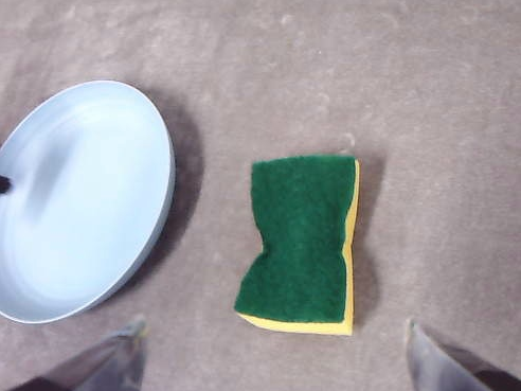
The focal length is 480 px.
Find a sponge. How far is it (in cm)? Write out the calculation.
Pixel: (299, 246)
Opposite edges: (293, 331), (301, 156)
Span in pixels = sqrt((301 - 293)^2 + (331 - 156)^2) = 175 px
Real span: about 10.4 cm
Distance = focal length * real span / span in pixels = 480 * 10.4 / 175 = 28.5 cm
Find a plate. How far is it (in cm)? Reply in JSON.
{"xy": [74, 198], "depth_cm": 40.0}
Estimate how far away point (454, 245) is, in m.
0.270
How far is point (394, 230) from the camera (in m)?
0.287
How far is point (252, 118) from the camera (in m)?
0.356
